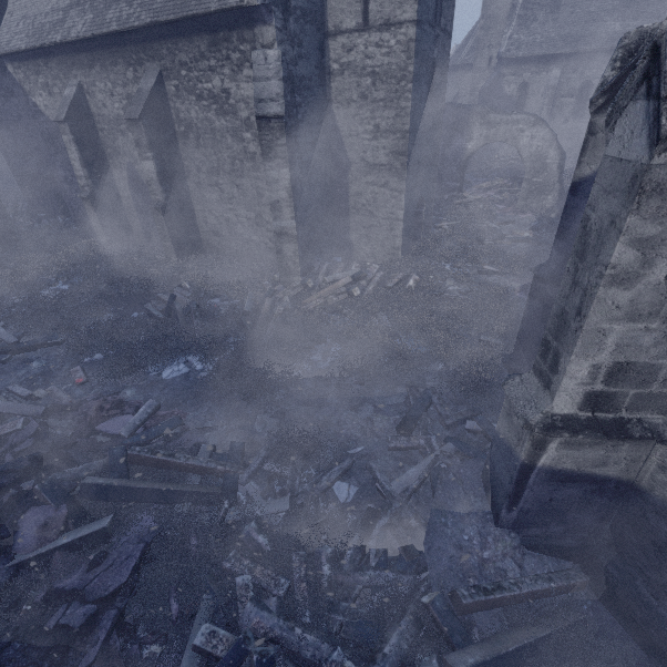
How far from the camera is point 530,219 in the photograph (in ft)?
51.2

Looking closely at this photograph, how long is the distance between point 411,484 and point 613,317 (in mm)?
3600

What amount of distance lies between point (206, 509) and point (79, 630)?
1.79 meters

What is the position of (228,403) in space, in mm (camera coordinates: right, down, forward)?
(-2099, 1399, 7114)

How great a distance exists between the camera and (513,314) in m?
8.83

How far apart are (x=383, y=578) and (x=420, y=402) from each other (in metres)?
3.03

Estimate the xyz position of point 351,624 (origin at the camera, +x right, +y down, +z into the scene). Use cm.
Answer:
(20, 322, 401)

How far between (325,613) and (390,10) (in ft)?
40.1

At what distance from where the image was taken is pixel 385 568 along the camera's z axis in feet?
14.4

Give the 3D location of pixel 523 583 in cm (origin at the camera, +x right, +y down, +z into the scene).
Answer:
(214, 281, 408)

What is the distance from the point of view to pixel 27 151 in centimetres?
1724

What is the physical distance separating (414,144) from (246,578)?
11184 mm

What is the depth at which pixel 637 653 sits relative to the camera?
3.86m

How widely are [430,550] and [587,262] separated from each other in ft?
11.9

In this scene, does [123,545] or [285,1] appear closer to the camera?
[123,545]

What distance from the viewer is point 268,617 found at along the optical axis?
3.78 metres

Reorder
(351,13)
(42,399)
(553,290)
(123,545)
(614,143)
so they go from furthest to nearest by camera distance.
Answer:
1. (351,13)
2. (42,399)
3. (553,290)
4. (123,545)
5. (614,143)

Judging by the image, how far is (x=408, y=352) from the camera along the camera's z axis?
7.55 metres

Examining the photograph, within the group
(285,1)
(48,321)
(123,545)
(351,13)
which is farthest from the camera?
(48,321)

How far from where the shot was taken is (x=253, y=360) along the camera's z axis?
736 cm

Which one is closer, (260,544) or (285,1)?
(260,544)

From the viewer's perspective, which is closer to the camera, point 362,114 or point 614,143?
point 614,143

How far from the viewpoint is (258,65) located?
8.05 m
